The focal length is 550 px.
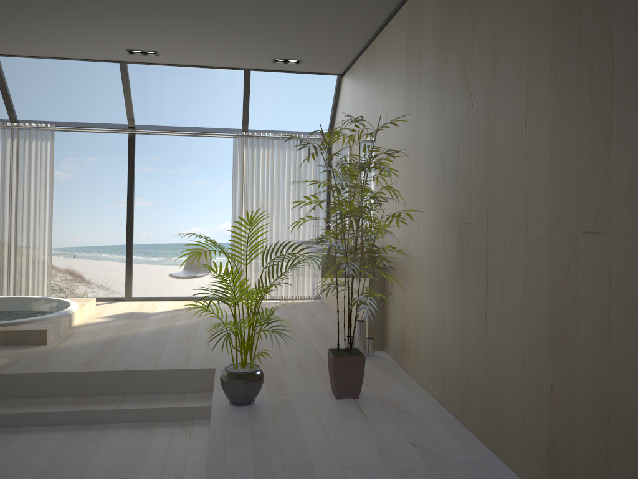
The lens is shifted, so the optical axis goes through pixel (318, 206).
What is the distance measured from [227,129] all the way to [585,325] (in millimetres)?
5587

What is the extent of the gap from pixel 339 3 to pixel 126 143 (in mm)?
13455

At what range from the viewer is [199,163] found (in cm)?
1695

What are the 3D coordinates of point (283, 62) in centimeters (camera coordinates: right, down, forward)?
(-39, -157, 604)

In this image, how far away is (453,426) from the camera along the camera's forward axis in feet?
9.72

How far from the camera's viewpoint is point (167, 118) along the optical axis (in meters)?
16.7

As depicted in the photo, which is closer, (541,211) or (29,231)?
(541,211)

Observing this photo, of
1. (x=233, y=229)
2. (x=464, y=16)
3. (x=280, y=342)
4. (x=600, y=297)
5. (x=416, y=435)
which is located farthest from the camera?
(x=233, y=229)

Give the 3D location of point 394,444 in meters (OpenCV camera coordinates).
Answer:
(0.37, 1.17, 2.72)

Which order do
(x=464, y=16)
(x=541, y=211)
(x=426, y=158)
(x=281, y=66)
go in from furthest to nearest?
1. (x=281, y=66)
2. (x=426, y=158)
3. (x=464, y=16)
4. (x=541, y=211)

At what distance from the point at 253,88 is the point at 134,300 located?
1148cm

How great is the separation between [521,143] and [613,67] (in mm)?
619

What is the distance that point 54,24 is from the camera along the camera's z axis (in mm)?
4906

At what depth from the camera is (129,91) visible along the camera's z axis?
6.39 meters

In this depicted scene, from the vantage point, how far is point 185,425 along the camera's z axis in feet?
11.7

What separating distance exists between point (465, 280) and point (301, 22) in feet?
9.14

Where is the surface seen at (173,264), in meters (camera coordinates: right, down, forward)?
(-4.43, 1.76, 16.78)

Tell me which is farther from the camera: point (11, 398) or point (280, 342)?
point (280, 342)

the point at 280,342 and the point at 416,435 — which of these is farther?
the point at 280,342

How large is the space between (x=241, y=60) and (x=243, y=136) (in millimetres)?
1142

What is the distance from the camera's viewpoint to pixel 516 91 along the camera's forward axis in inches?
98.3

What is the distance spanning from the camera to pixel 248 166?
6852mm

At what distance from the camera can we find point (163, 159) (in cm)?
1671
